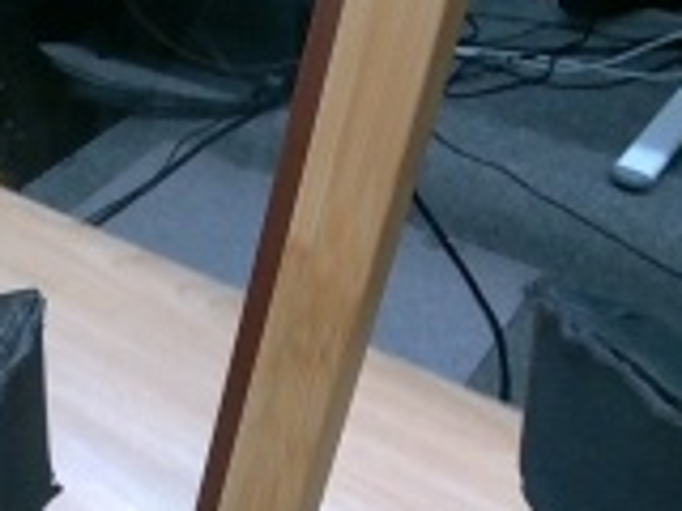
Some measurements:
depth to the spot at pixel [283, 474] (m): 0.19
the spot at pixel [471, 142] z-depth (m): 1.73
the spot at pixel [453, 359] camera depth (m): 1.33
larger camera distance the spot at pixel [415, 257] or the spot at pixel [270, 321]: spot at pixel [415, 257]
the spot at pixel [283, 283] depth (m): 0.18
